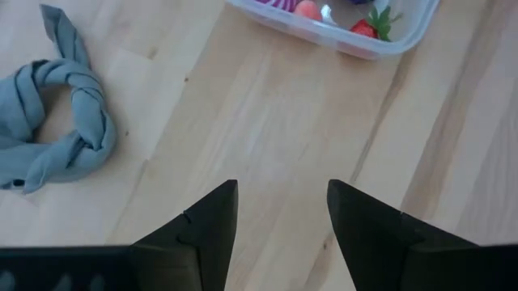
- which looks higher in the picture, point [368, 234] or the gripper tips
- The gripper tips
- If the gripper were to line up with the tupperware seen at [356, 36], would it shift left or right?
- Right
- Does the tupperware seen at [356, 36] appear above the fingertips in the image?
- Yes
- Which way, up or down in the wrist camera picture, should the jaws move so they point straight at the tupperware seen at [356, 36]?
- Up
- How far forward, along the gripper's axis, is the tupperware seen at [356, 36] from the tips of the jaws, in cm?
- Around 12.0 cm
